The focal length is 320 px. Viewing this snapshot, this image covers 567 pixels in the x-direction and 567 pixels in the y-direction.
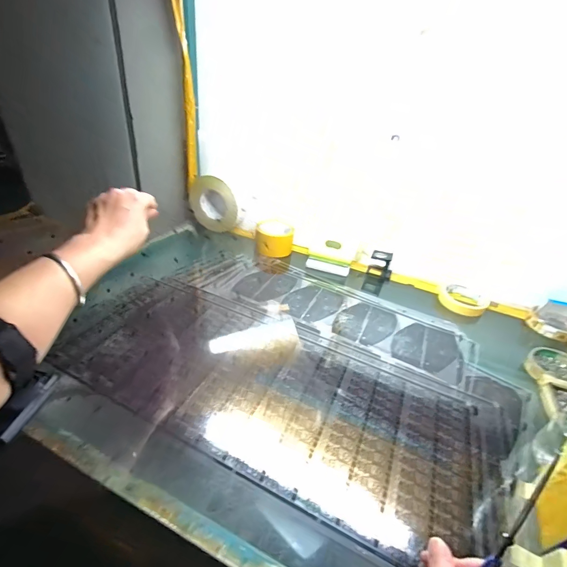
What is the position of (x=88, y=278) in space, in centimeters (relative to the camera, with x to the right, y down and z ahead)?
(-20.3, -0.5, 31.8)

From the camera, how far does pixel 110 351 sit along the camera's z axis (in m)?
0.458

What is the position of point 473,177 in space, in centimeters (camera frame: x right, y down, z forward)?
(43.9, -24.5, 76.9)

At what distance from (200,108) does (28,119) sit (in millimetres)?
1010

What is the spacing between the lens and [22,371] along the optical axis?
0.788ft

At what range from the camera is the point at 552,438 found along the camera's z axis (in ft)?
1.299

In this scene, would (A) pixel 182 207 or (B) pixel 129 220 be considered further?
(A) pixel 182 207

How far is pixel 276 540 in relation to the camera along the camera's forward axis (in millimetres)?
294

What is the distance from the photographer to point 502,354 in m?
0.628

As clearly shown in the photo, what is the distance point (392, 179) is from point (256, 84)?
16.41 inches

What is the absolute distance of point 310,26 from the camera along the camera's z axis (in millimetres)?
759

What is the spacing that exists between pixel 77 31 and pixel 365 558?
1.582 metres

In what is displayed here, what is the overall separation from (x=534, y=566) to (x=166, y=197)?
3.628ft

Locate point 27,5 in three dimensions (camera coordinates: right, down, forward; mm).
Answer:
(-771, -834, 952)

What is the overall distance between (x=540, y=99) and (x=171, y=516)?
94.9 centimetres

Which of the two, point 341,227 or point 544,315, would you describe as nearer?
point 544,315

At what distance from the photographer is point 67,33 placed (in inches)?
42.57

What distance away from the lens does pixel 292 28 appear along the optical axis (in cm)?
75.6

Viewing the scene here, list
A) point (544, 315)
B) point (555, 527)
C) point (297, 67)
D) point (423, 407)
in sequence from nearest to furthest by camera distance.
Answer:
point (555, 527) < point (423, 407) < point (544, 315) < point (297, 67)

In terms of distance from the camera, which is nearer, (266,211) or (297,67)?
(297,67)

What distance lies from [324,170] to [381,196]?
0.172m

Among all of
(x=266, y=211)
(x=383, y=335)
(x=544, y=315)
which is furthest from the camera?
(x=266, y=211)

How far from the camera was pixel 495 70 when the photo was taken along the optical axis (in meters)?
0.711
